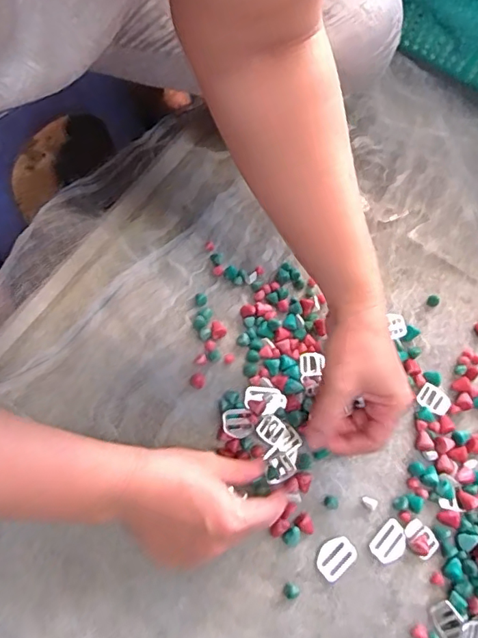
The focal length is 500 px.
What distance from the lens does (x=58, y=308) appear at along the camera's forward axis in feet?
1.52

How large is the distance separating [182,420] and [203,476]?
9.3 cm

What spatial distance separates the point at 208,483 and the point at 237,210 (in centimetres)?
27.6

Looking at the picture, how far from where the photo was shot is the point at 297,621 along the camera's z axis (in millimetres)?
397

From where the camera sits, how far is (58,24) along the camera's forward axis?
8.19 inches

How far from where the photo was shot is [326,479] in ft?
1.42

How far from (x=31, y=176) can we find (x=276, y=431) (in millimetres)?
506

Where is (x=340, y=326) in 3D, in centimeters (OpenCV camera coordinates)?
(7.3, 0.5, 36.1)

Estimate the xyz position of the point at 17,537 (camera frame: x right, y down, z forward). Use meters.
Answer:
(-0.175, 0.172, 0.395)

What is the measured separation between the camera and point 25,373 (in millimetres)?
417

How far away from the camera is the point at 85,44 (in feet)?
0.73

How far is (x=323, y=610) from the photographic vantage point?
15.80 inches

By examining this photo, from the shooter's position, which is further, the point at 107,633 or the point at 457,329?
the point at 457,329

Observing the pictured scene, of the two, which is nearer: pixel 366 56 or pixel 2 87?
pixel 2 87

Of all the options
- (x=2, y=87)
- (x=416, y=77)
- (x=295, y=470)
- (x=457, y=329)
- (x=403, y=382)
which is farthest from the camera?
(x=416, y=77)

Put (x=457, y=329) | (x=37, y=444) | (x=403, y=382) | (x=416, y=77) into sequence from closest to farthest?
(x=37, y=444) → (x=403, y=382) → (x=457, y=329) → (x=416, y=77)

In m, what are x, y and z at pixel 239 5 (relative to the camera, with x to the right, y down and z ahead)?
(0.000, -0.159, 0.247)

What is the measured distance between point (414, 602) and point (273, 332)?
0.810 feet

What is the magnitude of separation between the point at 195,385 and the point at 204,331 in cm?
5.1

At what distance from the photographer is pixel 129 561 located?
396mm

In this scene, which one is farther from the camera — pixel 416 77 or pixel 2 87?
pixel 416 77

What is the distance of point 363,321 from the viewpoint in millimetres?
355

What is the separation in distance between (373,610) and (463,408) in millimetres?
188
